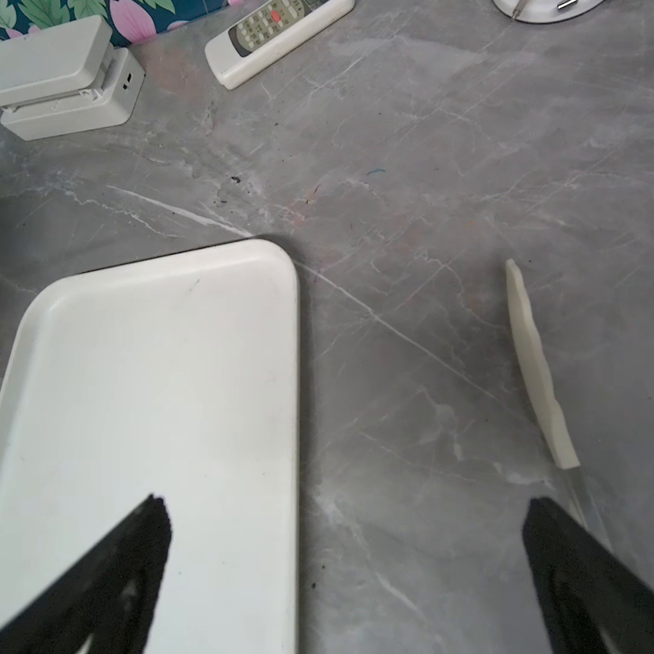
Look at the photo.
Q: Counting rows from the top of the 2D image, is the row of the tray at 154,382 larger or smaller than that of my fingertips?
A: Smaller.
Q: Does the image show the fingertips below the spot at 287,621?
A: No.
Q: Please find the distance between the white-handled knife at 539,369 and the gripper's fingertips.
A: 0.125 meters.
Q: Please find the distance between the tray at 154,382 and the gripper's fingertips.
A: 0.199 meters.
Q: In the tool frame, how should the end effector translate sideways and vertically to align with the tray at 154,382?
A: Left by 0.120 meters, down by 0.073 meters.
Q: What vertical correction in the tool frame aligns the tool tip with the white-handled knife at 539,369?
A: Down by 0.021 meters.
